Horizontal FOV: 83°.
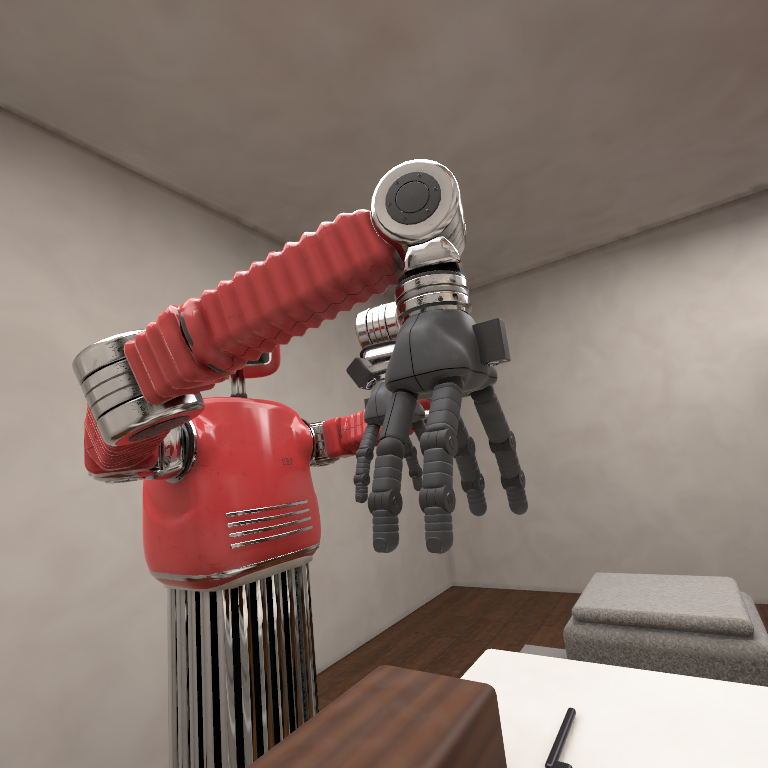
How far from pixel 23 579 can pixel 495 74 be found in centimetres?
297.1

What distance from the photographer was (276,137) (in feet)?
7.491

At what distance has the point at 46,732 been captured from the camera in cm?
164.7

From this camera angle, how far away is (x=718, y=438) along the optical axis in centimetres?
331.8

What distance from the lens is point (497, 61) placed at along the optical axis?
1.987m

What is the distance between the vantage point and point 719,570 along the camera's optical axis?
323.7 cm

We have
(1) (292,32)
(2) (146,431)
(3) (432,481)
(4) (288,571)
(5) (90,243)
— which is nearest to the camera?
(3) (432,481)

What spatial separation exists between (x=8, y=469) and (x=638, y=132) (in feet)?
11.778

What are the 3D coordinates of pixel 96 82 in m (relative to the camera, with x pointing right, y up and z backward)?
(-1.246, 1.307, -1.874)

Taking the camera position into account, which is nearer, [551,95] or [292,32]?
[292,32]

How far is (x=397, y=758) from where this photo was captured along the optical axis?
34.9 cm

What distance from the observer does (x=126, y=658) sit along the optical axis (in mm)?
1912

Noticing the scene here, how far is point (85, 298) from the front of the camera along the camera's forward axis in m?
2.069

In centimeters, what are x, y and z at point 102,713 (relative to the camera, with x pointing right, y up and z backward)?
(-117.3, -137.3, -180.2)

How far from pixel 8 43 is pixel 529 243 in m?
3.414

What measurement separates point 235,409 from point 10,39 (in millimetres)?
1954

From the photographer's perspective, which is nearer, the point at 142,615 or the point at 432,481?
the point at 432,481

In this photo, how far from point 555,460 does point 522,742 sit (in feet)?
12.292

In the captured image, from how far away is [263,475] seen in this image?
861mm

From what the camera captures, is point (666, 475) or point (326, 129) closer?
point (326, 129)

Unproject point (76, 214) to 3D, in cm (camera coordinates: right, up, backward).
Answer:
(-150.1, 82.7, -211.1)

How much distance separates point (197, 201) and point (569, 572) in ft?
13.500

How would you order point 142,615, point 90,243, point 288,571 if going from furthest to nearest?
point 90,243 → point 142,615 → point 288,571
